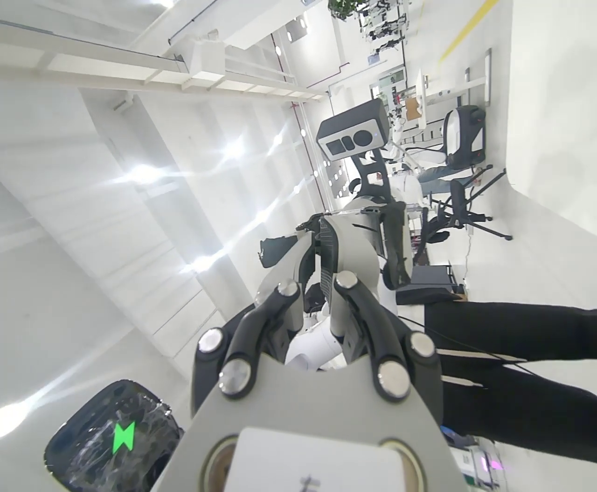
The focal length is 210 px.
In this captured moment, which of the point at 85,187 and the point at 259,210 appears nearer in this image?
the point at 85,187

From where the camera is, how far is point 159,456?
1.372ft

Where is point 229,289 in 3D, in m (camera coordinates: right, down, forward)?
(-2.247, 1.527, 5.359)

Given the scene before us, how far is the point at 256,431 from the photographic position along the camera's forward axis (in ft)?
0.158

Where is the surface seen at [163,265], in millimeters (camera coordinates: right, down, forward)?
(-3217, 752, 4369)

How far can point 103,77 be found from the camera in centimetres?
375.9

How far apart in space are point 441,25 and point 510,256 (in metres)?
3.720

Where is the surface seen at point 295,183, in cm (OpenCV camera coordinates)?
(-70.5, -154.1, 685.3)

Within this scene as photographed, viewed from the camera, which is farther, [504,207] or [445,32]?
[445,32]

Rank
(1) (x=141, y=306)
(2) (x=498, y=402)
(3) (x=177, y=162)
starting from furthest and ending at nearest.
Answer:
(3) (x=177, y=162) → (1) (x=141, y=306) → (2) (x=498, y=402)

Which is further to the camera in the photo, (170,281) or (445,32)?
(170,281)

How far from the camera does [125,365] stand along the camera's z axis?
12.622 feet

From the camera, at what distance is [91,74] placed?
11.775ft

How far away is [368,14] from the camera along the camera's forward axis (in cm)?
505.0

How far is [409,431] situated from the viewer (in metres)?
0.050

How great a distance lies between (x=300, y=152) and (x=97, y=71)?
4780 mm

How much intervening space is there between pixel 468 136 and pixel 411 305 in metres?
2.444

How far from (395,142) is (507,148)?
8.114ft

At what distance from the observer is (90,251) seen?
3627 millimetres

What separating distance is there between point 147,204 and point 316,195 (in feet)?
15.667

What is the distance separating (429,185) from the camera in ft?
8.802

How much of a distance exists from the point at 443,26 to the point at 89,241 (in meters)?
6.789

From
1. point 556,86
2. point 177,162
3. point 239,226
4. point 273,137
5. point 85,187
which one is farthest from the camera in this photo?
point 273,137
